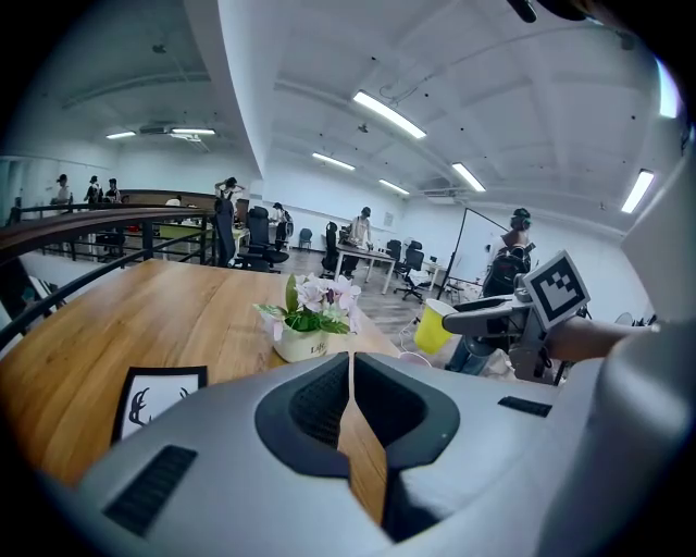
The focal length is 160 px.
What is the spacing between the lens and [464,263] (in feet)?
6.17

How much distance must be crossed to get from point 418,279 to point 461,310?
126.59 inches

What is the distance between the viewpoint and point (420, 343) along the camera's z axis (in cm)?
25.8

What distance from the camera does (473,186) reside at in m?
2.90

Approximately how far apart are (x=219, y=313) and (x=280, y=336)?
0.28 meters

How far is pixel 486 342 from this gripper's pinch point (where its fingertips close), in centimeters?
22.1

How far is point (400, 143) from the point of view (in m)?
2.94

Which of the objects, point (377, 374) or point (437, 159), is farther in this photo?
point (437, 159)

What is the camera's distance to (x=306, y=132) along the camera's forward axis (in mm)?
3430

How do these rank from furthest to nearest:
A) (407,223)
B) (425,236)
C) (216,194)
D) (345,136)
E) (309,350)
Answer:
(407,223), (425,236), (345,136), (216,194), (309,350)

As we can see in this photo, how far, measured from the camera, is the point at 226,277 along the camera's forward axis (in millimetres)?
599

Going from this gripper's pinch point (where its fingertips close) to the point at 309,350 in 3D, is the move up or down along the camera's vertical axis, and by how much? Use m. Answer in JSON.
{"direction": "down", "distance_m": 0.104}

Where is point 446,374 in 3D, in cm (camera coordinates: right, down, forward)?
(4.7, 4.8, 6.4)

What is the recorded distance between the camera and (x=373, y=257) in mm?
2942

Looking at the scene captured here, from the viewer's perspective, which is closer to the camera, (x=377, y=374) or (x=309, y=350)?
(x=377, y=374)

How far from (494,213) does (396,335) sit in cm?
470.1

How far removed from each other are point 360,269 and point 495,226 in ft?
11.37

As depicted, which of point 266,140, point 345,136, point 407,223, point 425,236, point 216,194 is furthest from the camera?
point 407,223

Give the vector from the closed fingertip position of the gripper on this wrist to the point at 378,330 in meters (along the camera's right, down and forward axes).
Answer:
(0.095, 0.134, 0.419)

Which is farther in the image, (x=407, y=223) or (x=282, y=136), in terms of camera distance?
(x=407, y=223)

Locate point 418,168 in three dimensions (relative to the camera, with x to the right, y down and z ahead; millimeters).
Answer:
(2079, -3175, 4172)

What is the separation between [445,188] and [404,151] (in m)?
1.78

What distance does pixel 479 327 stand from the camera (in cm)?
17.2

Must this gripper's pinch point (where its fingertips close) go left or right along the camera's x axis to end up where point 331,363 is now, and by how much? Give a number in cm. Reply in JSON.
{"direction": "left", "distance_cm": 1.8}

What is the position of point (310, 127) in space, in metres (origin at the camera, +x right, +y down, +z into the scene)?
(-0.946, -3.678, 3.241)

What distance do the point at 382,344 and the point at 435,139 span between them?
427.0 cm

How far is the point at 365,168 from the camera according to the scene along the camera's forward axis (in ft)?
15.89
